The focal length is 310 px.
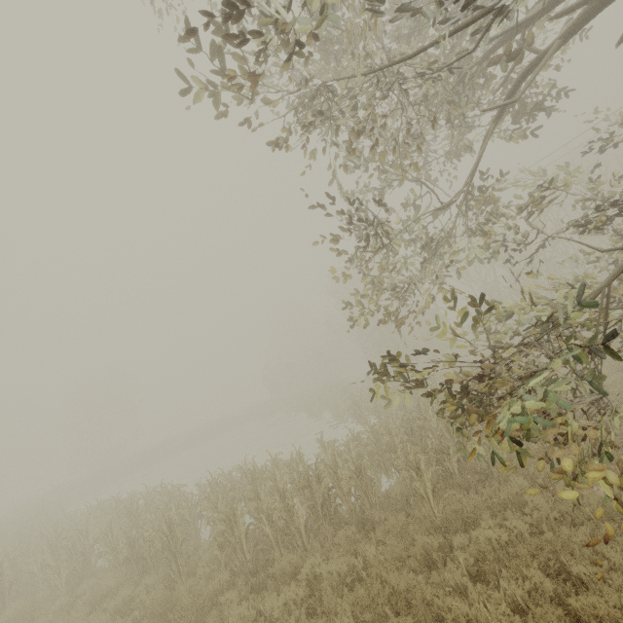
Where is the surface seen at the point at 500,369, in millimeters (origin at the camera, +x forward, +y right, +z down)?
(4109, 2498, 764)

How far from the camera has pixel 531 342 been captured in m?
4.12

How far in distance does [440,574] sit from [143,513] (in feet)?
37.3

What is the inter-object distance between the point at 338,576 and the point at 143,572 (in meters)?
6.63

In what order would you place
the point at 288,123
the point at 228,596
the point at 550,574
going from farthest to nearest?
the point at 228,596, the point at 550,574, the point at 288,123

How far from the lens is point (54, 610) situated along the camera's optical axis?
8.86m

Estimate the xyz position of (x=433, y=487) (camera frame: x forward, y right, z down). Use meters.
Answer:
(6.66, 2.61, 3.76)

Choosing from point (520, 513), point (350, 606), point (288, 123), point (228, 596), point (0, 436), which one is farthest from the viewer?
point (0, 436)

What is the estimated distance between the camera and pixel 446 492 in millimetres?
7527

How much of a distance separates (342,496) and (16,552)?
12.9 metres

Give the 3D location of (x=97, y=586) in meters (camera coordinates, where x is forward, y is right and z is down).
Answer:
(9.23, -6.33, 8.15)

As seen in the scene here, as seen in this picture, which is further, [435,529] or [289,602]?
[435,529]

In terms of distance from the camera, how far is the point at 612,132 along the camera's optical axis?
6031 millimetres

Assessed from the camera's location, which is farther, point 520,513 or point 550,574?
point 520,513

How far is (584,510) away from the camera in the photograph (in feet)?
18.4

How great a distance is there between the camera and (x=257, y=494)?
27.5ft

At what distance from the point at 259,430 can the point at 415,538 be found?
27695mm

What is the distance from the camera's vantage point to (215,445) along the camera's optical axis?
32.7 meters

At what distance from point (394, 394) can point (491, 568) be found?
3.31 metres

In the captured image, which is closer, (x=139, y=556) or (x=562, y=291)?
(x=562, y=291)

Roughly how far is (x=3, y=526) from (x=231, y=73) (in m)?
29.9

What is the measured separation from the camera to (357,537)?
22.8ft

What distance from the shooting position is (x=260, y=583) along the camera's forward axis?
7164 mm
